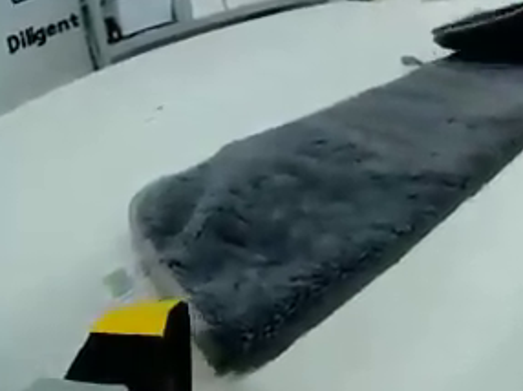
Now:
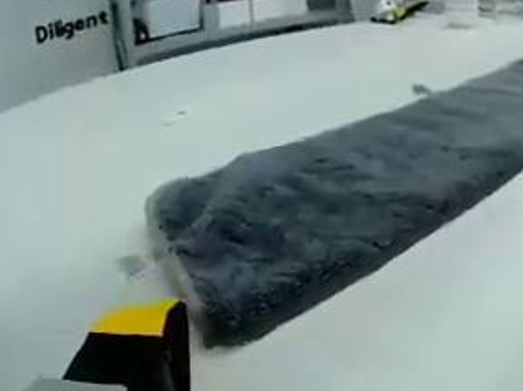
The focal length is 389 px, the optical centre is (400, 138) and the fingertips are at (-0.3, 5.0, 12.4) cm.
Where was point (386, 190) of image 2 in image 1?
[396, 170]
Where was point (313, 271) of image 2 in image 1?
[330, 270]
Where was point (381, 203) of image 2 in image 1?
[392, 184]
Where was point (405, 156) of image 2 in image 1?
[408, 130]
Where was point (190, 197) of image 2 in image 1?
[178, 196]
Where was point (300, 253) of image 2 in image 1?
[311, 250]
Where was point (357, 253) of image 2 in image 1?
[375, 243]
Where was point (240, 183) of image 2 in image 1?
[232, 174]
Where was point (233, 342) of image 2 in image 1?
[246, 367]
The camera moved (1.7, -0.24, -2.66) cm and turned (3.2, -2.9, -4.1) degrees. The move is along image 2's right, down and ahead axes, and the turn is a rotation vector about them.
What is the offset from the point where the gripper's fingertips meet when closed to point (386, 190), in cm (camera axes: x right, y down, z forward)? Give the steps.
Match in image 1: (396, 170)
Lens distortion: small
With the camera's turn undone = (396, 170) rotated by (-3.2, 2.9, 4.1) degrees = (413, 192)
Disparity in x = 413 - 386 = 27 px
Pixels from centre = 413 - 400 = 13 px
Depth = (focal length × move right - pixels from centre × move ahead) / disparity = (389 × 1.7 - 13 × (-2.66)) / 27 = (661.3 - (-34.58)) / 27 = 695.88 / 27 = 25.8 cm
Right of the camera = (x - centre x) × depth / focal length = (386 - 400) × 25.8 / 389 = -0.9 cm
Down from the camera = (y - centre y) × depth / focal length = (190 - 138) × 25.8 / 389 = 3.4 cm
Offset = (right, down, depth) - fingertips = (-0.9, 3.4, 25.8) - (-0.3, 5.0, 12.4) = (-0.6, -1.6, 13.4) cm
Between the fingers? no
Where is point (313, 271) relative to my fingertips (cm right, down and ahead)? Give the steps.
Match in image 1: (330, 270)
Lens distortion: small
With the camera's turn undone = (330, 270) rotated by (-3.2, 2.9, 4.1) degrees = (339, 289)
Disparity in x = 339 - 313 = 26 px
Pixels from centre = 339 - 400 = -61 px
Depth = (focal length × move right - pixels from centre × move ahead) / disparity = (389 × 1.7 - (-61) × (-2.66)) / 26 = (661.3 - 162.26) / 26 = 499.04 / 26 = 19.2 cm
Right of the camera ≈ -4.6 cm
Down from the camera ≈ 7.0 cm
Offset = (right, down, depth) - fingertips = (-4.6, 7.0, 19.2) - (-0.3, 5.0, 12.4) = (-4.3, 2.0, 6.8) cm
Between the fingers? no
